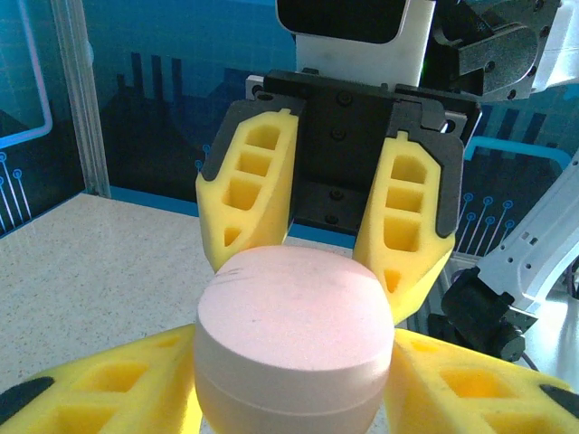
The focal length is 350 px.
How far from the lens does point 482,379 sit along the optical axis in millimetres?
64

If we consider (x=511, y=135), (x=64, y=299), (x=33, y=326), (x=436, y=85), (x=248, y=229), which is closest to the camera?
(x=248, y=229)

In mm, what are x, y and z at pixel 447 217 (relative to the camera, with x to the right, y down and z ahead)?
(46, 0, 102)

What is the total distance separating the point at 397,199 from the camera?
109 millimetres

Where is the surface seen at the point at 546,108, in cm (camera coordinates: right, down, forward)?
(42.8, -17.9, 57.9)

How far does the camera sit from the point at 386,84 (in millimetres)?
145

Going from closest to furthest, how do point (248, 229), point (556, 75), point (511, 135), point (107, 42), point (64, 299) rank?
point (248, 229) < point (556, 75) < point (64, 299) < point (511, 135) < point (107, 42)

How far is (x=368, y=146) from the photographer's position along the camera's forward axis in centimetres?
14.6

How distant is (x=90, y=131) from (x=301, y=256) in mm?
825

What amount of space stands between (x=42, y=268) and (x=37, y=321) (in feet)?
0.398

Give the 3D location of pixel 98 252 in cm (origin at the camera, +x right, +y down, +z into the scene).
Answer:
(-33.1, 6.3, 60.5)

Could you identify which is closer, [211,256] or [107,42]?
[211,256]

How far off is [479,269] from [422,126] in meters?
0.340

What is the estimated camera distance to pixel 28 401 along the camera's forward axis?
0.054 meters

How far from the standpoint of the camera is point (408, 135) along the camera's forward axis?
0.118 meters

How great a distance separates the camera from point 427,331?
52.7 cm

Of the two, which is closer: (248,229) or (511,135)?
(248,229)

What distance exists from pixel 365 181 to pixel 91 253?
58.9 cm

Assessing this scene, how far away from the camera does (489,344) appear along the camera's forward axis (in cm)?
37.3

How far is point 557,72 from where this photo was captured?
23.3 cm

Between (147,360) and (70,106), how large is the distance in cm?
82.8

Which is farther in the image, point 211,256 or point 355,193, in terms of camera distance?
point 355,193

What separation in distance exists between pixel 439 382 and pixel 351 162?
10.6 centimetres
